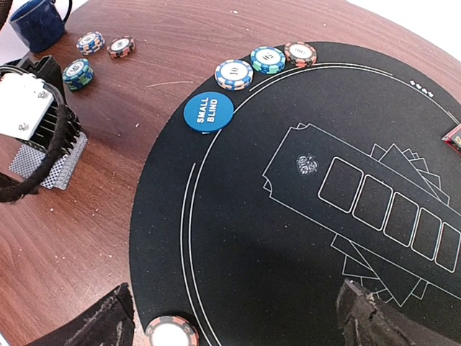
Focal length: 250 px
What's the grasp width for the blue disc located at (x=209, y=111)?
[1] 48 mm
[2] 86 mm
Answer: [1]
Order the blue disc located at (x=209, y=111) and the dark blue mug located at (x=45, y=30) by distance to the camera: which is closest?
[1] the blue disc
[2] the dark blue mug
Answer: [1]
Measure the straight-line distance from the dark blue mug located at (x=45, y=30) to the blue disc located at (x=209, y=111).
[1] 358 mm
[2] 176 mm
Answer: [1]
